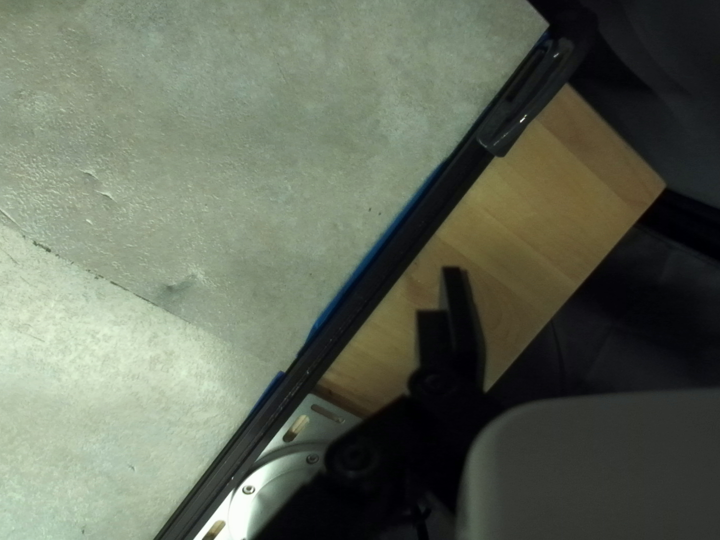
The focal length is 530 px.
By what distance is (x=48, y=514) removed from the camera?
424 mm

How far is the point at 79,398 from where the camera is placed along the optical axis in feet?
1.285

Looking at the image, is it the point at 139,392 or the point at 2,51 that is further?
the point at 139,392

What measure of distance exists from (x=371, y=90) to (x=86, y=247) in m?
0.208

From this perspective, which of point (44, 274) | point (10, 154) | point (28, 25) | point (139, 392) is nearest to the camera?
point (28, 25)

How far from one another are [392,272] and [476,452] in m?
0.294

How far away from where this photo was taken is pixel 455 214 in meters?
0.381

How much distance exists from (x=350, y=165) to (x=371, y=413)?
0.201m

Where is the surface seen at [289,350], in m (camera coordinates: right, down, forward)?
(-0.051, 0.060, 0.400)

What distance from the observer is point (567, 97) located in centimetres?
36.0

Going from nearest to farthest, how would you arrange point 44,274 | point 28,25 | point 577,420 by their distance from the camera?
point 577,420
point 28,25
point 44,274

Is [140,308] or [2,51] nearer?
[2,51]

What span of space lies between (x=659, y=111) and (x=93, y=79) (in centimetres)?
34.5

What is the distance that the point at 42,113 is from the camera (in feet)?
1.053

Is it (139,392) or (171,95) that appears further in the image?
(139,392)

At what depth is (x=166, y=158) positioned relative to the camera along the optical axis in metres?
0.339

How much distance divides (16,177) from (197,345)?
0.497 feet

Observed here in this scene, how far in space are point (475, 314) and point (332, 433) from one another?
33.5 cm

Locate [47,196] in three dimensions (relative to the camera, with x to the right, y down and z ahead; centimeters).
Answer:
(-18.9, -4.5, 33.8)

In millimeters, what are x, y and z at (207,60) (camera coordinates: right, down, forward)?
(-89, -124, 321)

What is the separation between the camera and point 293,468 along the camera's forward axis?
1.397 feet

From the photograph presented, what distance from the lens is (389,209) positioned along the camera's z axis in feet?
1.212

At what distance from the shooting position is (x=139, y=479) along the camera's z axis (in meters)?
0.424
